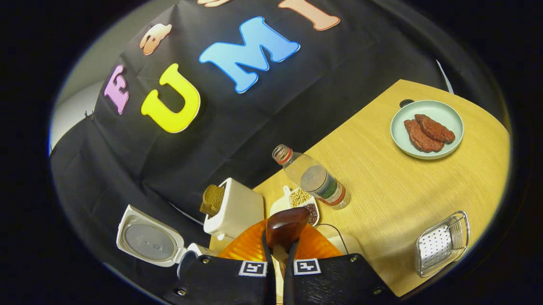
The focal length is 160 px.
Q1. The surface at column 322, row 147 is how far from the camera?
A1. ~0.495 m

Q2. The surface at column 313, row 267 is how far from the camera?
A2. ~0.057 m

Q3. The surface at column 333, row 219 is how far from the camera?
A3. ~0.288 m

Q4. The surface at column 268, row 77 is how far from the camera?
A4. ~0.503 m

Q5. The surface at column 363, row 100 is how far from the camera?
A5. ~0.524 m

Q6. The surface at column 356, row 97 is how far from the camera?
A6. ~0.519 m

